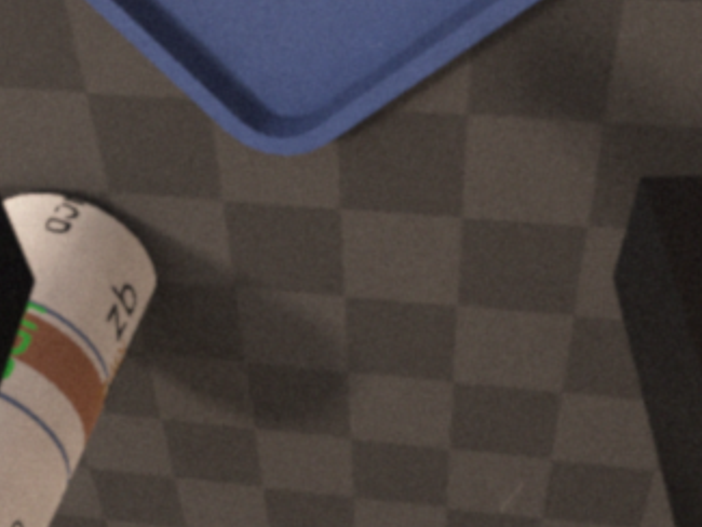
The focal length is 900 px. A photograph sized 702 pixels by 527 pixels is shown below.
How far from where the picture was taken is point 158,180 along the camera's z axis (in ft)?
1.00

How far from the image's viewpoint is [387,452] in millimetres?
387

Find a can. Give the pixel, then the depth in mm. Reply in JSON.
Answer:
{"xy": [44, 398], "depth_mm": 265}

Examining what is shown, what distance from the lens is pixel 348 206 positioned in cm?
30.1

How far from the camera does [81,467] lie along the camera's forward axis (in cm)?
42.9

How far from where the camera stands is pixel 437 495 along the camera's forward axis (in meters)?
0.40

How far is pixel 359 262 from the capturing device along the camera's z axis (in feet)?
1.04
